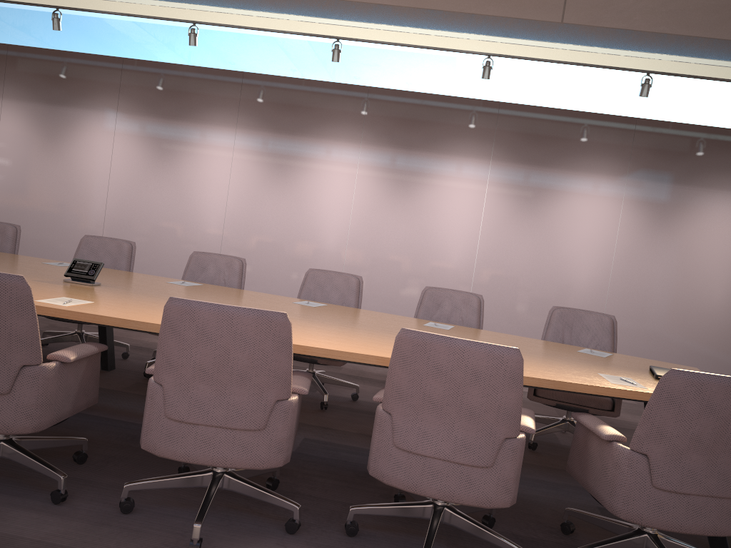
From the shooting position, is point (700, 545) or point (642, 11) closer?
point (700, 545)

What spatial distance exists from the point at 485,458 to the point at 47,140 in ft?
25.0

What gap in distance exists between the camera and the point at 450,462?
2392 millimetres

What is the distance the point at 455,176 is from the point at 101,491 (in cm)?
562

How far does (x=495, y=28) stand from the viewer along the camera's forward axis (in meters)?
3.39

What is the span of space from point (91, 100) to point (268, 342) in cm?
684

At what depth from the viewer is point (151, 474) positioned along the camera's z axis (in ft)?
9.95

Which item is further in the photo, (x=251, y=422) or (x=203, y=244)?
(x=203, y=244)

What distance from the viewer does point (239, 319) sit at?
2328 mm

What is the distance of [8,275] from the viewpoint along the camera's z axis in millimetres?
2345

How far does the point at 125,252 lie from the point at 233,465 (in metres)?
3.30

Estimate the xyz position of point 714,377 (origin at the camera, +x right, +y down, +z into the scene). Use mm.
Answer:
(1281, 381, 2321)

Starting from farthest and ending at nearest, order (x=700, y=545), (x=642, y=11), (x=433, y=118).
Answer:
(x=433, y=118) > (x=642, y=11) > (x=700, y=545)

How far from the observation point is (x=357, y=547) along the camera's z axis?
2.60m

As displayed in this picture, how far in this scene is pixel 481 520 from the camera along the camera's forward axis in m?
2.95

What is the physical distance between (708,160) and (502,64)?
261cm

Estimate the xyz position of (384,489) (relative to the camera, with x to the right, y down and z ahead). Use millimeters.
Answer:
(97, 1106, 3243)

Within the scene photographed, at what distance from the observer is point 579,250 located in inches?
290

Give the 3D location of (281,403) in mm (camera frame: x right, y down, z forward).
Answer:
(-328, 507, 2476)

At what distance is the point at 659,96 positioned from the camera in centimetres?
751

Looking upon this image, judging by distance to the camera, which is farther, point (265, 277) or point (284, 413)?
point (265, 277)

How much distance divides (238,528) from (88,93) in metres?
6.94

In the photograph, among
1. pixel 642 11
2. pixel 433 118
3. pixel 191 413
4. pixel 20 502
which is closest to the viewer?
pixel 191 413
